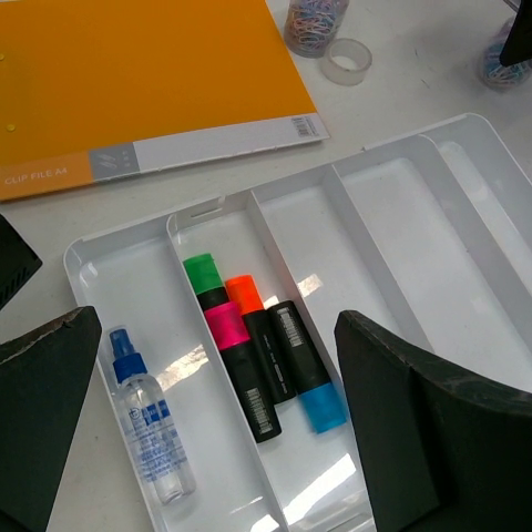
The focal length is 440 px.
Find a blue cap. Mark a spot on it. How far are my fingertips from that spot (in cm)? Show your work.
Where the fingertips would meet: pixel (215, 319), depth ~ 14.9 cm
Blue cap: pixel (321, 403), depth ~ 33.2 cm
Ahead = object depth - fingertip depth = 33.2 - 14.9 = 18.3 cm
Right of the fingertips ~ 7.5 cm
Down from the fingertips ~ 8.6 cm
Total distance = sqrt(ahead**2 + right**2 + down**2) = sqrt(18.3**2 + 7.5**2 + 8.6**2) = 21.6 cm
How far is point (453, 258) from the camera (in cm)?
40.6
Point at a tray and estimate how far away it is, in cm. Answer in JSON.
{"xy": [425, 233], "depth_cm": 41.2}
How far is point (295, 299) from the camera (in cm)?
35.7
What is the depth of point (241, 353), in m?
0.327
